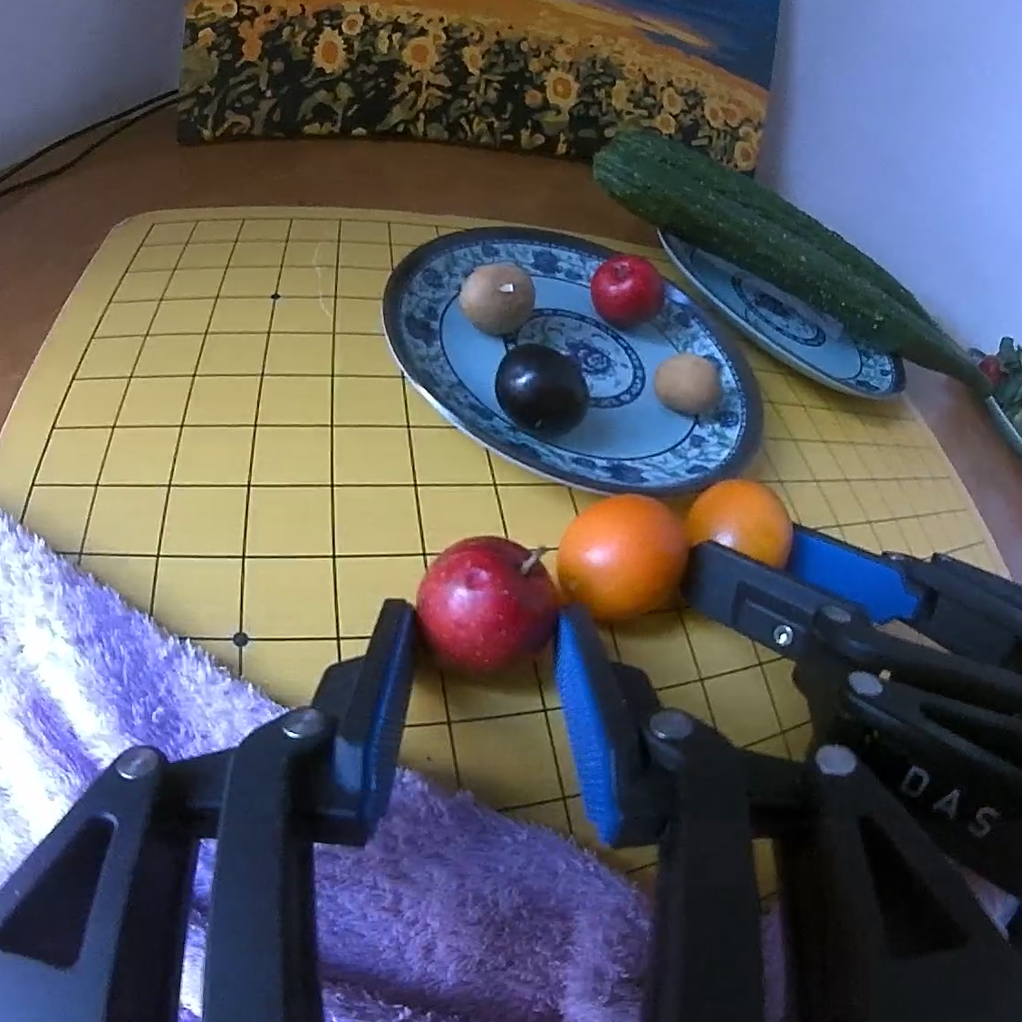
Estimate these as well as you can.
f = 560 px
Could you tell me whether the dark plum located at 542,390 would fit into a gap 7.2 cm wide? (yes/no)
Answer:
yes
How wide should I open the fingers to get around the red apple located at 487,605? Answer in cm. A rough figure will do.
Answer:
Probably around 3 cm.
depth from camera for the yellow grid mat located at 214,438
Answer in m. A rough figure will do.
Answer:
The yellow grid mat located at 214,438 sits about 0.15 m away.
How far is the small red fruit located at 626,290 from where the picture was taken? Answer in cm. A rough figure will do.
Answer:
About 20 cm from the camera.
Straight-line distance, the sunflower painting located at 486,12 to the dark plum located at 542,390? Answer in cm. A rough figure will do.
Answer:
About 33 cm, straight-line.
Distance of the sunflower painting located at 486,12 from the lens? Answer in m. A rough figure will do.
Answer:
I'd say 0.29 m.
